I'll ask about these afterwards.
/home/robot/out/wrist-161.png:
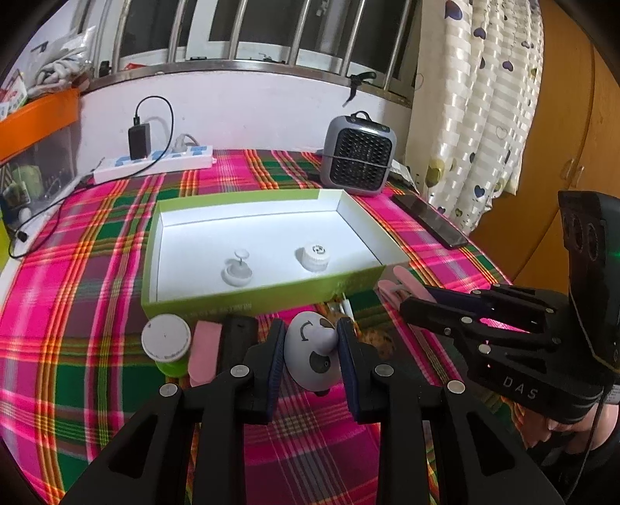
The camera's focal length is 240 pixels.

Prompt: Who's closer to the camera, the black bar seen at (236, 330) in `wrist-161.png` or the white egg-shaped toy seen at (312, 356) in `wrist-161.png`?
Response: The white egg-shaped toy.

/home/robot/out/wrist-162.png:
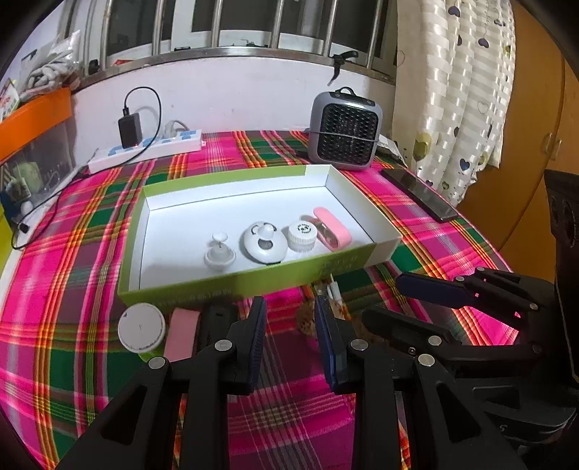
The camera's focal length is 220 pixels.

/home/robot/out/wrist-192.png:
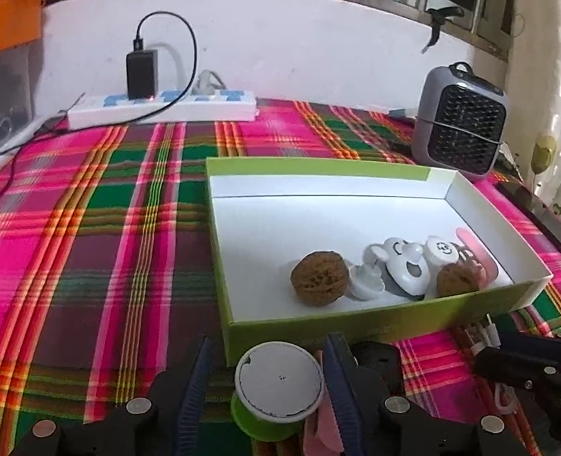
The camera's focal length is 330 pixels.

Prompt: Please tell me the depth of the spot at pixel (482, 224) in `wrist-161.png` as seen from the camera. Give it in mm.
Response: About 854mm.

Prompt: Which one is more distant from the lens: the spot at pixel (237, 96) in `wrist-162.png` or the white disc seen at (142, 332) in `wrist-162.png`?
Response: The spot at pixel (237, 96) in `wrist-162.png`.

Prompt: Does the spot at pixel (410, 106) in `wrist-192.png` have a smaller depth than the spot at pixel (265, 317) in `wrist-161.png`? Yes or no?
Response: No.

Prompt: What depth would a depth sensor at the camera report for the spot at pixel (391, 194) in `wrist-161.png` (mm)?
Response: About 462mm.

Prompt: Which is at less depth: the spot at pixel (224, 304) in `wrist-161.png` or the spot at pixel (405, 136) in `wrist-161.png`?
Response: The spot at pixel (224, 304) in `wrist-161.png`.

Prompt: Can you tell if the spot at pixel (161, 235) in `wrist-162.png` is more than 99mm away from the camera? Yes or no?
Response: Yes.

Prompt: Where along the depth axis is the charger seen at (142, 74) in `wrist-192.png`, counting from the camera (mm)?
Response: About 368mm.

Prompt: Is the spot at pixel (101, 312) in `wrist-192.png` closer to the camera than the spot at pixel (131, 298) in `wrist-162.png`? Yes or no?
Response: No.

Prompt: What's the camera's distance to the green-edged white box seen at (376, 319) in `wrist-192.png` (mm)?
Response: About 143mm.

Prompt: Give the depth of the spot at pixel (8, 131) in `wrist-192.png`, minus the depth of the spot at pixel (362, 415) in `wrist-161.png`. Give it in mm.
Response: 273mm.

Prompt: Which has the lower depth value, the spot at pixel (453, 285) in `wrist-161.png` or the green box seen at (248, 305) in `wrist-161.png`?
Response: The green box seen at (248, 305) in `wrist-161.png`.

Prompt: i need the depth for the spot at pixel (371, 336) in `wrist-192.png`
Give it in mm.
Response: About 154mm.

